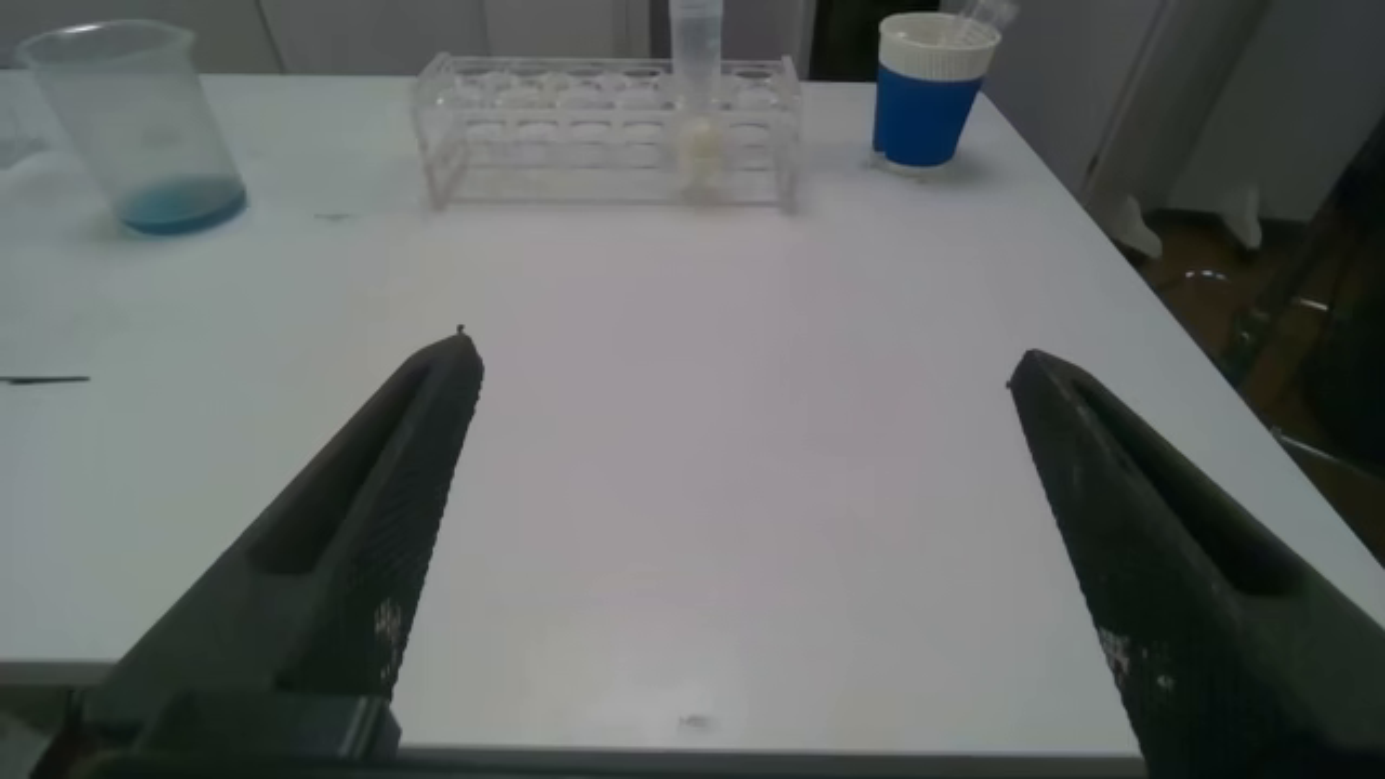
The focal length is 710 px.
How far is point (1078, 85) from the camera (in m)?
1.426
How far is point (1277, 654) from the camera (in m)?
0.068
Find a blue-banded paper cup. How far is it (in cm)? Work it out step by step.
Pixel: (935, 46)
Endpoints: (876, 89), (973, 96)
Size in pixels = sqrt((973 - 876)^2 + (96 - 89)^2) = 97 px
True size: about 6.3 cm
Depth = focal length * true size / size in pixels = 710 * 6.3 / 97 = 46.1 cm
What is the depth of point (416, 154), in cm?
51.5
